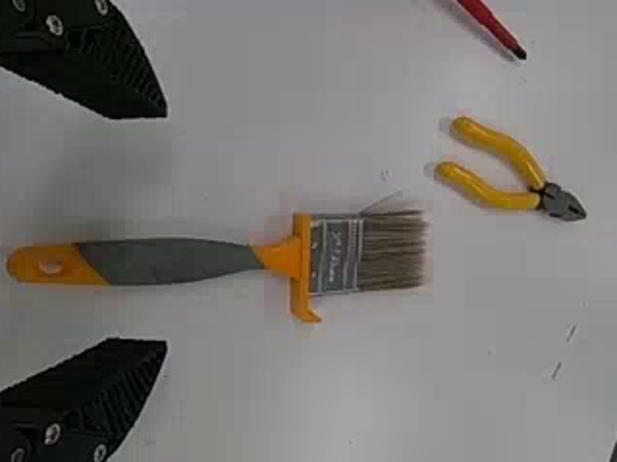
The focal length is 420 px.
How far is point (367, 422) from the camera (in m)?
0.295
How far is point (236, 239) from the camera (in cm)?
23.6
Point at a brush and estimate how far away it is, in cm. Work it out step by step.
Position in the image: (348, 255)
Edge pixels: (14, 278), (423, 264)
Span in pixels = sqrt((423 - 14)^2 + (278 - 264)^2) = 409 px
Actual span: about 22.1 cm
Distance from the camera = focal length * actual span / span in pixels = 420 * 22.1 / 409 = 22.7 cm
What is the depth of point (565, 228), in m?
0.353
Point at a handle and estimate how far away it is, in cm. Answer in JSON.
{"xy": [484, 137], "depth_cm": 28.3}
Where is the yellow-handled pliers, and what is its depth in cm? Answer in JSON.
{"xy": [546, 197], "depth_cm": 32.0}
